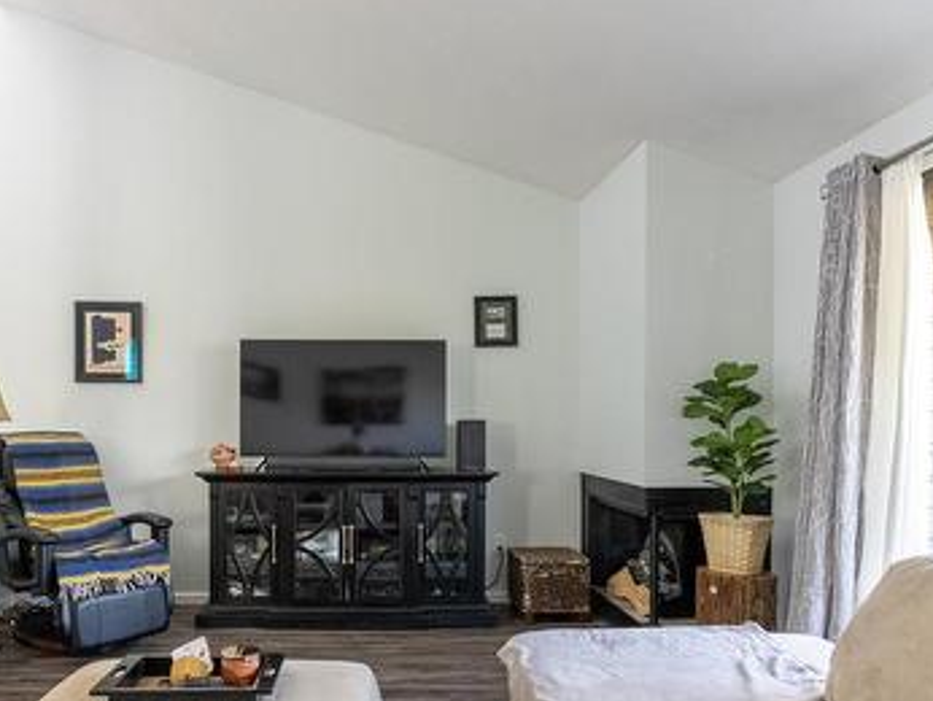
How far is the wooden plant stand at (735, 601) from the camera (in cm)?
304.1
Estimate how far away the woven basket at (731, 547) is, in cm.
304.5
